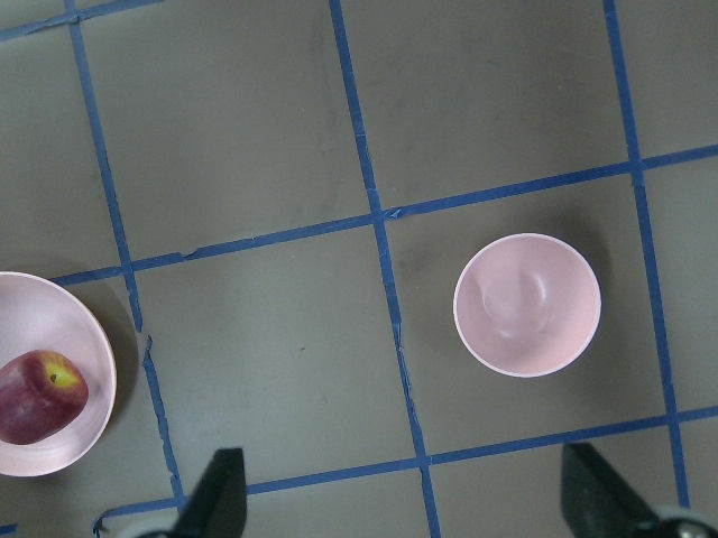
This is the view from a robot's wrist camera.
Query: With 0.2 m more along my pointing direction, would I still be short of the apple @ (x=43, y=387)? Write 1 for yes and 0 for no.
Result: 1
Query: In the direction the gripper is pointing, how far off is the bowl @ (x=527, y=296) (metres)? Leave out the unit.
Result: 0.308
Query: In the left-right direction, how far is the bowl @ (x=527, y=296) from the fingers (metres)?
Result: 0.134 to the right
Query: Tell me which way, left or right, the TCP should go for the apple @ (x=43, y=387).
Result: left
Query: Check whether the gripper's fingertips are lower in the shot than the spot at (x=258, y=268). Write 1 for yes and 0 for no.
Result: 1
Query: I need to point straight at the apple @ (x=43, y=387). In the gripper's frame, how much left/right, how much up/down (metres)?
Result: 0.279 to the left / 0.067 down
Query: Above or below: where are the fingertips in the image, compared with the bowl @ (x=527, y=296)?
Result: below
